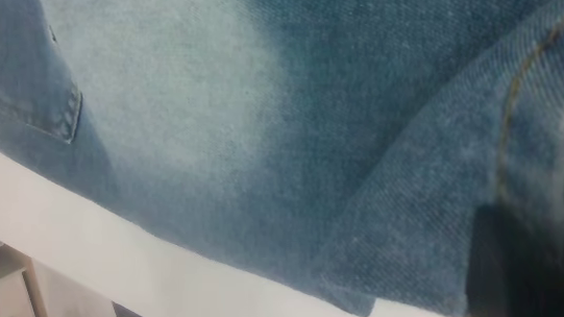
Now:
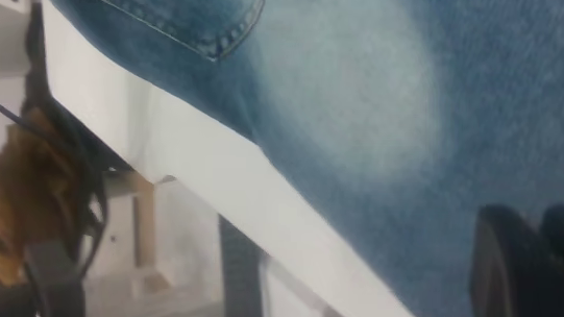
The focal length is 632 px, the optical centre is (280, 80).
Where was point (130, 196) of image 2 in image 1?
[19, 274]
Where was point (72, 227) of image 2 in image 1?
out of view
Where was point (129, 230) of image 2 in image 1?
[24, 308]
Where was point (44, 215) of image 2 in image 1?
out of view
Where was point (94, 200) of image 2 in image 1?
out of view
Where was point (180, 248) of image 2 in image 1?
[70, 311]
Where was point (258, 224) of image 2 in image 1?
[78, 264]
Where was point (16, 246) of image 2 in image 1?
out of view
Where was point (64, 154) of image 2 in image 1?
out of view
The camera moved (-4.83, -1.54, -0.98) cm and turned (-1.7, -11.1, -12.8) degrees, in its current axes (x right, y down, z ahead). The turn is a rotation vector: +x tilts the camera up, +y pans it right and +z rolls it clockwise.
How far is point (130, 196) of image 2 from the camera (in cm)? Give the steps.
Match in image 1: (19, 274)
Lens distortion: small
With the camera's turn undone = (19, 274) rotated by (1.7, 11.1, 12.8) degrees = (123, 197)
Parallax in x = 123 - 130 = -7 px, too small to triangulate
Estimated depth: about 447.3 cm
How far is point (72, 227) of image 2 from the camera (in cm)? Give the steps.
Match in image 1: out of view, so can't triangulate
Estimated depth: about 231.8 cm
